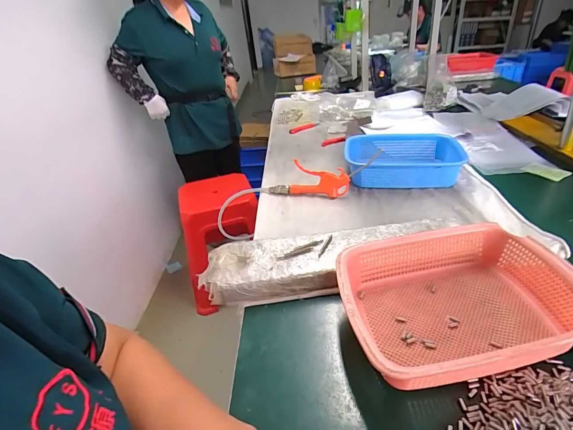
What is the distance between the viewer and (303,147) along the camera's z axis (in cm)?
106.4

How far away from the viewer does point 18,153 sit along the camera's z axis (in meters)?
1.422

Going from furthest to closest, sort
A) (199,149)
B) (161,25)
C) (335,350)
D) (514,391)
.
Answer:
(199,149), (161,25), (335,350), (514,391)

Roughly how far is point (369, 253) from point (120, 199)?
1.395 metres

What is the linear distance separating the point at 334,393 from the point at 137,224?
1456mm

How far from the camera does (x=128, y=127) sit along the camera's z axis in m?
1.462

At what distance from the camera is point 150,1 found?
1236mm

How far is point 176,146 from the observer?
1511 millimetres

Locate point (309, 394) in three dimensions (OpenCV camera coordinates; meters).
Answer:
(0.029, 0.208, 0.381)

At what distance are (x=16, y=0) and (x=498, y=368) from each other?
1667mm

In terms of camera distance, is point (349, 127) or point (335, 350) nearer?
point (335, 350)

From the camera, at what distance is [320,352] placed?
1.399ft

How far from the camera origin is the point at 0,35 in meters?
1.261

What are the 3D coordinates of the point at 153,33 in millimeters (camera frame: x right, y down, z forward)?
(-486, -676, 1295)

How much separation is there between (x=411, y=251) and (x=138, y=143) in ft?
4.382

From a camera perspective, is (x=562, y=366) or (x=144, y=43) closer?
(x=562, y=366)

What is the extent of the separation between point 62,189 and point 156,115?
0.520 metres

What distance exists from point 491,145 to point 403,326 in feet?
2.539

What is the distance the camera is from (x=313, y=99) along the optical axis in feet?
4.989

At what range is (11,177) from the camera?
4.735 ft

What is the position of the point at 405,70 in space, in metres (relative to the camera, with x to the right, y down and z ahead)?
(0.580, -0.697, 1.537)

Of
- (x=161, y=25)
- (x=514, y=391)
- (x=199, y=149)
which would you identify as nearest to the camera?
(x=514, y=391)

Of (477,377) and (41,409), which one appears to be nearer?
(41,409)
